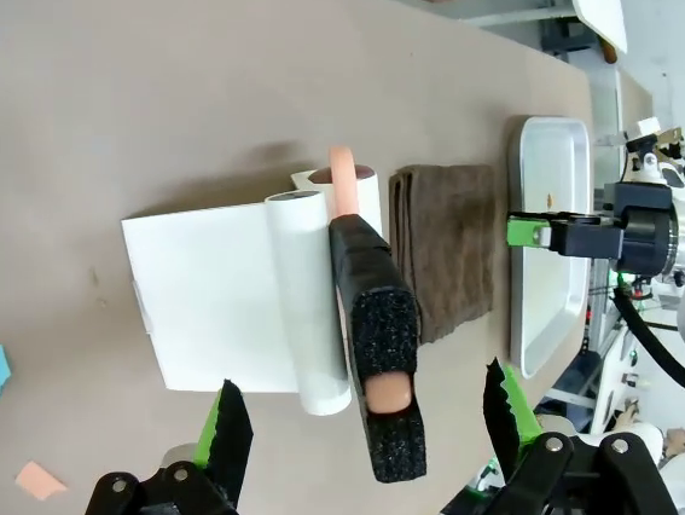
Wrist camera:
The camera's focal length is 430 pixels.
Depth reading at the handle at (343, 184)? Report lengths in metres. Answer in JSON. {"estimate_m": 0.223}
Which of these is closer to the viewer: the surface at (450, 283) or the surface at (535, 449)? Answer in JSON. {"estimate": "surface at (535, 449)"}
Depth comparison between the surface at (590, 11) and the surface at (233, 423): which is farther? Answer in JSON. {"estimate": "surface at (590, 11)"}
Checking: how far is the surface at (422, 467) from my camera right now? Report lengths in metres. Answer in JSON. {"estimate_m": 0.147}
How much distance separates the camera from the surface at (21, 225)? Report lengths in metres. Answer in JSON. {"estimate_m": 0.176}
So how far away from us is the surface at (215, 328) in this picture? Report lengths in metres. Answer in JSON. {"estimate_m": 0.221}
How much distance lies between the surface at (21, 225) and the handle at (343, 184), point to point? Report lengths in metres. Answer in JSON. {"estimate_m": 0.168}
